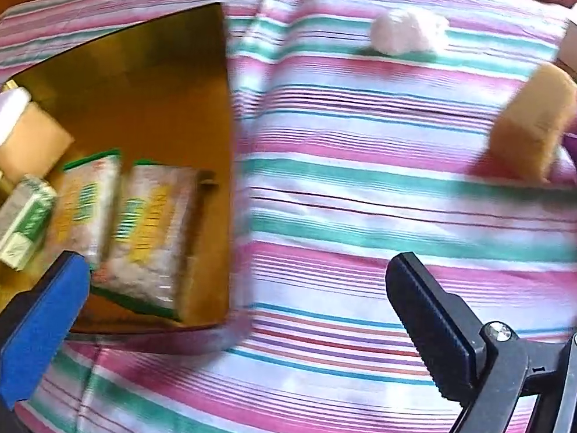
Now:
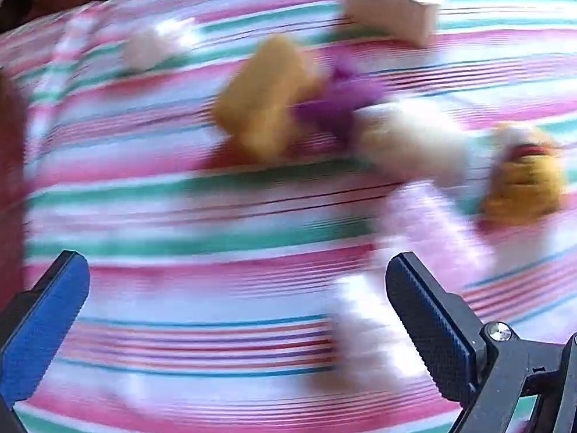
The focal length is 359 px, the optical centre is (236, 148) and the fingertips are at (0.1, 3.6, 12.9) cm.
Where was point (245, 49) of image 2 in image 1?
[487, 65]
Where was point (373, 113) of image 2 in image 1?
out of view
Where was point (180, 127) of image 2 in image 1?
[438, 124]
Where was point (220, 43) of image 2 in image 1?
[459, 51]
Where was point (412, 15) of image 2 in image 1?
out of view
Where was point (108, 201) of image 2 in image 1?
[366, 185]
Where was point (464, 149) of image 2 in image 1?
out of view
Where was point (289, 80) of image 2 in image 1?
[565, 111]
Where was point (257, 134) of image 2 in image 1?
[544, 154]
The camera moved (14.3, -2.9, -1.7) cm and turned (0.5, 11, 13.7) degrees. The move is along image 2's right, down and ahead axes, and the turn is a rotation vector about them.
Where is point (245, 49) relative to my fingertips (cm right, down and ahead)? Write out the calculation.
Match in image 1: (487, 65)
Lens distortion: too large to triangulate
Depth by eye ~ 32.2 cm
Right of the camera ~ 0.8 cm
Down from the camera ~ -9.2 cm
Offset = (right, down, depth) - fingertips = (0.8, -9.2, 32.2) - (0.1, 3.6, 12.9) = (0.7, -12.8, 19.3) cm
Would the fingertips close on that exact spot? no
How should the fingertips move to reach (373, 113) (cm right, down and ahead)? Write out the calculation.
Match in image 1: out of view, so can't triangulate
Depth by eye ~ 19.7 cm
Right of the camera ~ 7.9 cm
Down from the camera ~ -2.1 cm
Offset = (right, down, depth) - fingertips = (7.9, -2.1, 19.7) - (0.1, 3.6, 12.9) = (7.8, -5.7, 6.8) cm
Would the fingertips close on that exact spot? no
